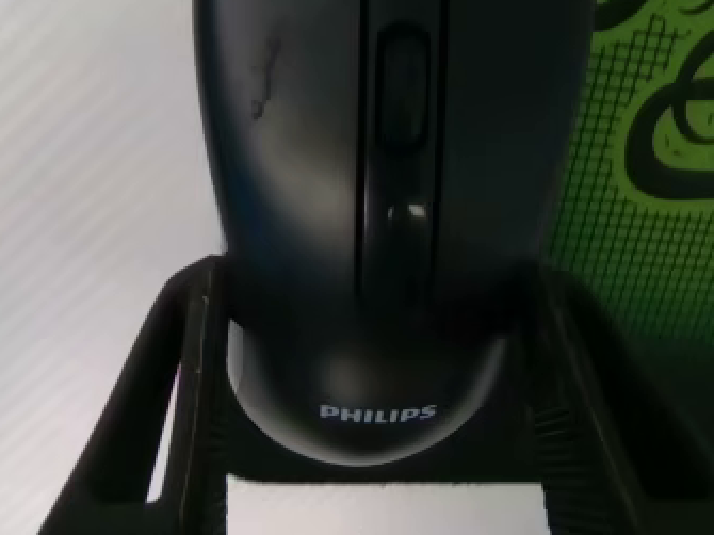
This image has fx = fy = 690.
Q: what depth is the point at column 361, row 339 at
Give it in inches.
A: Around 4.5 in.
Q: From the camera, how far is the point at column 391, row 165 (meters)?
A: Somewhere near 0.103 m.
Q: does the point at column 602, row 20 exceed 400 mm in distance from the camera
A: No.
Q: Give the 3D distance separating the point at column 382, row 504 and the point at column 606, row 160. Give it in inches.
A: About 4.9 in apart.
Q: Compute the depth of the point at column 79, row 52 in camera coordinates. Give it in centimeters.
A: Estimated at 15.8 cm.
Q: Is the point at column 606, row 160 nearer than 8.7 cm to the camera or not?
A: No.
